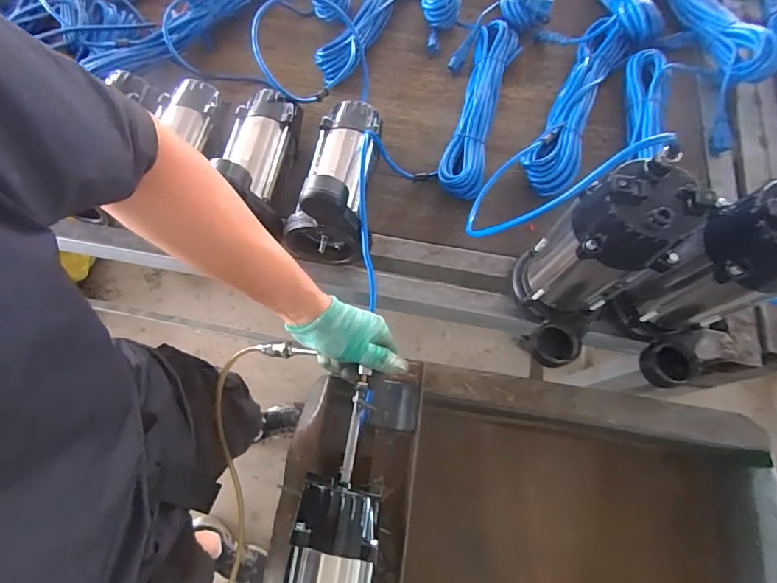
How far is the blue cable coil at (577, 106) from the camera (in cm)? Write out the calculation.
Edge pixels: (619, 23), (537, 195)
Actual size ≈ 30.8 cm
Size in pixels = √((619 − 537)² + (195 − 23)²) = 191 px
Focal length ≈ 420 px
Distance from the camera = focal length × actual size / size in pixels = 420 × 30.8 / 191 = 67.7 cm
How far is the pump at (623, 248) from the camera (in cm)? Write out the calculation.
Edge pixels: (682, 168), (520, 342)
Actual size ≈ 26.9 cm
Size in pixels = √((682 − 520)² + (342 − 168)²) = 238 px
Distance from the camera = focal length × actual size / size in pixels = 420 × 26.9 / 238 = 47.5 cm
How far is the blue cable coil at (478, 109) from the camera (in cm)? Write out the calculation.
Edge pixels: (502, 19), (454, 196)
Actual size ≈ 30.2 cm
Size in pixels = √((502 − 454)² + (196 − 19)²) = 183 px
Distance from the camera = focal length × actual size / size in pixels = 420 × 30.2 / 183 = 69.3 cm
